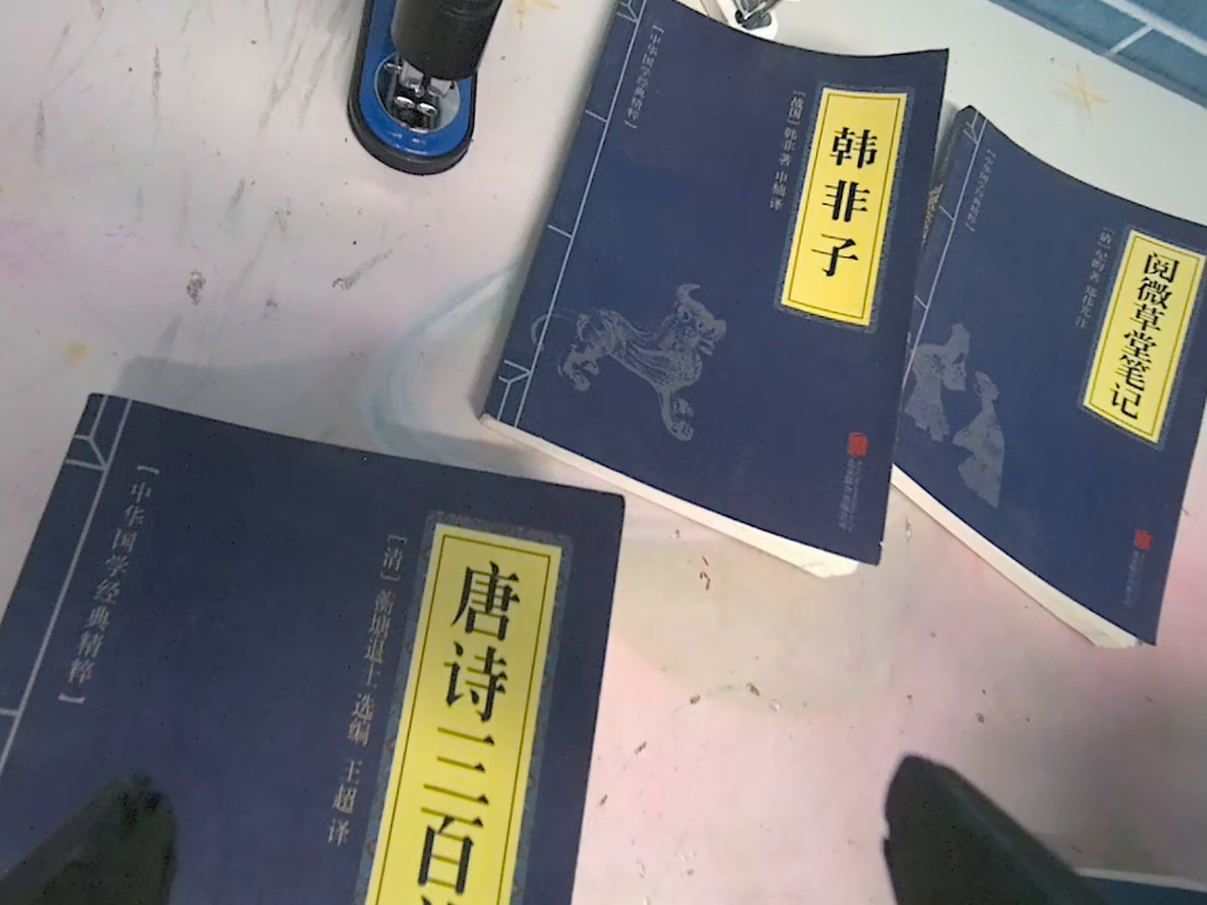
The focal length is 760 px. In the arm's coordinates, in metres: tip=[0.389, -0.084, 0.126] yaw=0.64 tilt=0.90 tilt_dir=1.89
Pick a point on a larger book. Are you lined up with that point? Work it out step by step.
Larger book: pixel (300, 629)
Where the gripper would land if it went straight down: (389, 733)
Error right in the image ≈ -0.021 m
Error up in the image ≈ 0.021 m
Image right, in the arm's axes = (cos(yaw), sin(yaw)) = (cos(0.64), sin(0.64)) = (0.802, 0.597)
Image up, in the arm's axes = (-sin(yaw), cos(yaw)) = (-0.597, 0.802)
Move = error right × image right + error up × image up = -0.021 × (0.802, 0.597) + 0.021 × (-0.597, 0.802) = (-0.029, 0.004) m
Target = tip + move = (0.389, -0.084) + (-0.029, 0.004) = (0.360, -0.080) m
Length of the move = √((-0.029)² + 0.004²) = 0.029 m
Lined up (within 0.02 m)? 0.029 ≥ 0.02, so no
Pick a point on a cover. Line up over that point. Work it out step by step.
Cover: pixel (705, 343)
Where the gripper would land if it went straight down: (389, 733)
Error right in the image ≈ 0.102 m
Error up in the image ≈ 0.106 m
Image right, in the arm's axes = (cos(yaw), sin(yaw)) = (cos(0.64), sin(0.64)) = (0.802, 0.597)
Image up, in the arm's axes = (-sin(yaw), cos(yaw)) = (-0.597, 0.802)
Move = error right × image right + error up × image up = 0.102 × (0.802, 0.597) + 0.106 × (-0.597, 0.802) = (0.019, 0.146) m
Target = tip + move = (0.389, -0.084) + (0.019, 0.146) = (0.408, 0.062) m
Length of the move = √(0.019² + 0.146²) = 0.147 m
Lined up to begin with (within 0.02 m)? 0.147 ≥ 0.02, so no
